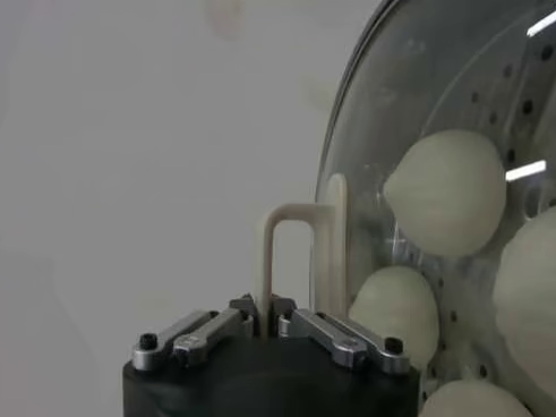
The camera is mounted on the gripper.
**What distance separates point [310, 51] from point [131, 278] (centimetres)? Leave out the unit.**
46

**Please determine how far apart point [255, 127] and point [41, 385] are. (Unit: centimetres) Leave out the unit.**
46

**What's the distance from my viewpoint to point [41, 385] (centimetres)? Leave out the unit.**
44

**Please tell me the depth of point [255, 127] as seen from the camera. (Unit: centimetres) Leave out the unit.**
58

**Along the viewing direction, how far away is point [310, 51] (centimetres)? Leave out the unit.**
63

